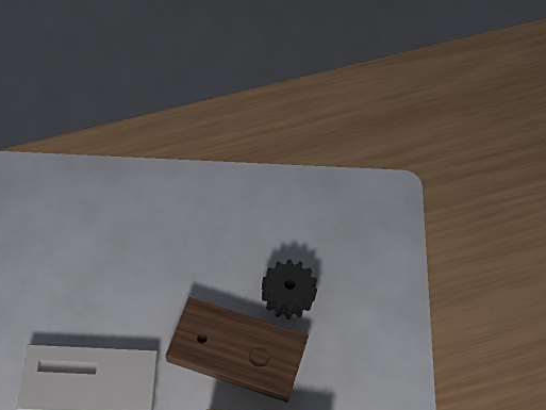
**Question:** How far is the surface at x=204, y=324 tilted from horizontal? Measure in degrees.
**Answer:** 0°

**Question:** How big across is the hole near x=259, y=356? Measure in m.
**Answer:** 0.017 m

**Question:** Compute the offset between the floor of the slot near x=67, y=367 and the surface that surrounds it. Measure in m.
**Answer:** 0.007 m

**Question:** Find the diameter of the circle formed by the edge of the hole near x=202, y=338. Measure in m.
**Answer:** 0.009 m

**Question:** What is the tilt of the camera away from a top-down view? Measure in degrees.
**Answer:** 30°

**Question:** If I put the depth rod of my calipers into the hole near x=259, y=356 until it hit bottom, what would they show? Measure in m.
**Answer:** 0.003 m

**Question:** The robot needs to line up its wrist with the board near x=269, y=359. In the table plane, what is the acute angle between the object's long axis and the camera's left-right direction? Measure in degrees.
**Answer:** 17°

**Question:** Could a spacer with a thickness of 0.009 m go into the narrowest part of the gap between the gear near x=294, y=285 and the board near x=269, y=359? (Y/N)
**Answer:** Y

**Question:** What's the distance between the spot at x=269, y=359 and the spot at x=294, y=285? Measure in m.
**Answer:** 0.068 m

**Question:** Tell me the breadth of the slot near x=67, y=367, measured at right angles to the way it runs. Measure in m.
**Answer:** 0.010 m

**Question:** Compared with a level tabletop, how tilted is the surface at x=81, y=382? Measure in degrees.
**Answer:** 0°

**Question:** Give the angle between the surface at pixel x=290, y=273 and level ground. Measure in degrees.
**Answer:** 0°

